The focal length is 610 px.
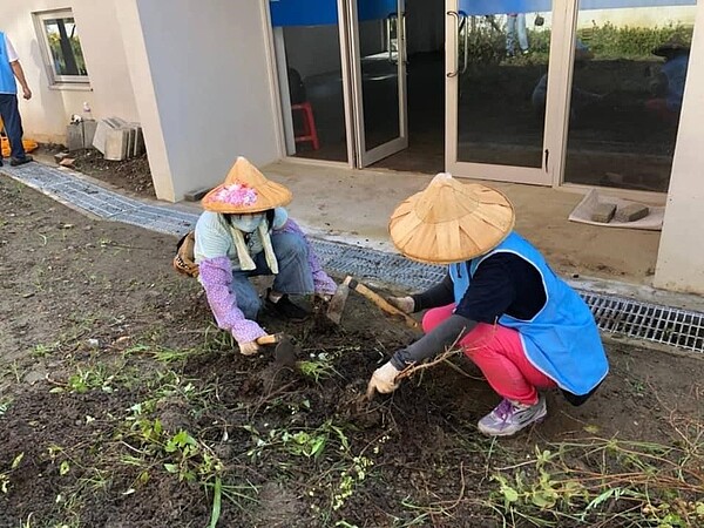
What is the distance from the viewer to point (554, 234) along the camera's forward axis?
365 cm

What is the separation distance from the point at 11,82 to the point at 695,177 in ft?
19.6

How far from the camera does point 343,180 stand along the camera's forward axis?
5.02 m

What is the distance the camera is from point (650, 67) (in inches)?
151

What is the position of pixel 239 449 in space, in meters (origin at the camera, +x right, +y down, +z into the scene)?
(-0.38, 0.62, 2.05)

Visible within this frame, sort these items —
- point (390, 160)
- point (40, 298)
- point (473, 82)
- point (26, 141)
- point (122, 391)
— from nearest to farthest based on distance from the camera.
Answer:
point (122, 391)
point (40, 298)
point (473, 82)
point (390, 160)
point (26, 141)

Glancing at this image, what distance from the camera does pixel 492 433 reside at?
2.09 metres

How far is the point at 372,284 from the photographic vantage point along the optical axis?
3.21 m

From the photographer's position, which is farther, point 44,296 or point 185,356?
point 44,296

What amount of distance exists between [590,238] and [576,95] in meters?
1.12

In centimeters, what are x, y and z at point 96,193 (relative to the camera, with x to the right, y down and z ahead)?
(-214, -60, 514)

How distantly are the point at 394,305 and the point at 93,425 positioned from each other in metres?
1.18

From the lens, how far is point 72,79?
679 centimetres

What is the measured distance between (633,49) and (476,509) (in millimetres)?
3195

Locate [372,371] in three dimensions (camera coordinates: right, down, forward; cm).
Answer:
(8, 42, 240)

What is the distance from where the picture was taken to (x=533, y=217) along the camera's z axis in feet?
12.8

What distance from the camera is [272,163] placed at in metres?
5.57

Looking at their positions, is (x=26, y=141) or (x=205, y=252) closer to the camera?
(x=205, y=252)

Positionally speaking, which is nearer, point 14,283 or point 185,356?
point 185,356

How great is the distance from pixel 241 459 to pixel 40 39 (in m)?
6.52

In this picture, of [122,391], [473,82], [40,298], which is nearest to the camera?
[122,391]

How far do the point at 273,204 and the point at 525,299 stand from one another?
1053 mm

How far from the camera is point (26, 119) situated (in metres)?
7.42
